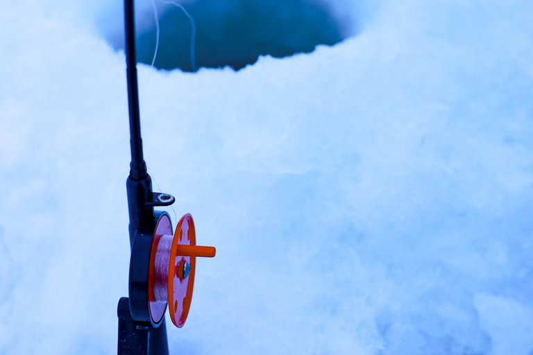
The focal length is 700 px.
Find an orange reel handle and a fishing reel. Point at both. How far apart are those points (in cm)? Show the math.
Orange reel handle: pixel (196, 251), depth ≈ 36.1 cm
Fishing reel: pixel (164, 270), depth ≈ 36.4 cm
Offset in the image plane ≈ 2.0 cm
Depth offset = 36.4 - 36.1 = 0.3 cm
Straight-line distance = √(offset in the image plane² + depth offset²) = √(2.0² + 0.3²) = 2.0 cm
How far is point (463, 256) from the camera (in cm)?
50.5
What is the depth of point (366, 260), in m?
0.502
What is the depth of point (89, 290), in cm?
47.9
